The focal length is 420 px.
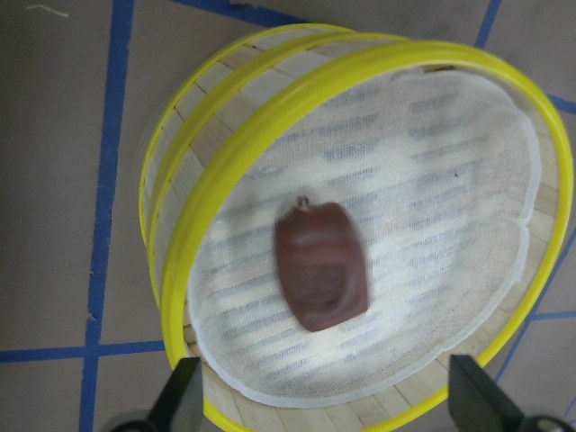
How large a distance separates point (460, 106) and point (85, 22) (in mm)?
204

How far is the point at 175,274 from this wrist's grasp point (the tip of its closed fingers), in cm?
7.2

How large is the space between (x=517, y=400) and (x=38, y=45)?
63.3cm

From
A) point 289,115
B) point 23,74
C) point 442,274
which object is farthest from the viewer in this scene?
point 442,274

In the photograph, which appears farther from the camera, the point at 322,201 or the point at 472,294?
the point at 472,294

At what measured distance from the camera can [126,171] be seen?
25.6 centimetres

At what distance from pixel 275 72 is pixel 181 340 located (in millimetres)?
135

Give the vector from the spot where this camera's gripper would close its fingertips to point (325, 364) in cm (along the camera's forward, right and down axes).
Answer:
(11.6, 1.0, 4.1)

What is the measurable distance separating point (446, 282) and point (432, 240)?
36mm

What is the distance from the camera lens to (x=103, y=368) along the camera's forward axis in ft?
1.000

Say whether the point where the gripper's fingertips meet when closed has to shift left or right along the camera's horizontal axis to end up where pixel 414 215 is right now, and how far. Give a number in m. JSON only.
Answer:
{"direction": "right", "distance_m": 0.063}

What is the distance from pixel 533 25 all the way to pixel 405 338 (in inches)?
10.18

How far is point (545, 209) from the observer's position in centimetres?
24.8

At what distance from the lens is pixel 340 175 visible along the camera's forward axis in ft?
0.742

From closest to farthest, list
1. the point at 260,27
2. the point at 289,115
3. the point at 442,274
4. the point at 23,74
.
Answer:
the point at 289,115 < the point at 23,74 < the point at 260,27 < the point at 442,274

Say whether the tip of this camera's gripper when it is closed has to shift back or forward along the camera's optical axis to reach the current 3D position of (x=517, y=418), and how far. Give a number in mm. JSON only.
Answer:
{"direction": "back", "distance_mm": 51}

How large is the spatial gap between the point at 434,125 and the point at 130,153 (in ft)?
0.585

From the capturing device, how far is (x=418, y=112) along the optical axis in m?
0.223

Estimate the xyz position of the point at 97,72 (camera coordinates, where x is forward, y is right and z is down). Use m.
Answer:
(0.229, -0.107, -0.079)

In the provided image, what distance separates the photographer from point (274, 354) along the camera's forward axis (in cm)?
26.2

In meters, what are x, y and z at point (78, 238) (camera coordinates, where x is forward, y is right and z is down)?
(0.262, -0.134, 0.014)

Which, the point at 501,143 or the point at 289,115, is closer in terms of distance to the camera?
the point at 289,115

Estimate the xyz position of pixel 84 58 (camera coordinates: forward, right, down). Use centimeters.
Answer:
(22.5, -11.2, -8.5)

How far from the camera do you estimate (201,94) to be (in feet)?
0.777

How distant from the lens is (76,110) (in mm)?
233

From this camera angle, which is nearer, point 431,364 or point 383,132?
point 383,132

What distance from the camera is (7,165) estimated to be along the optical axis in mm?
232
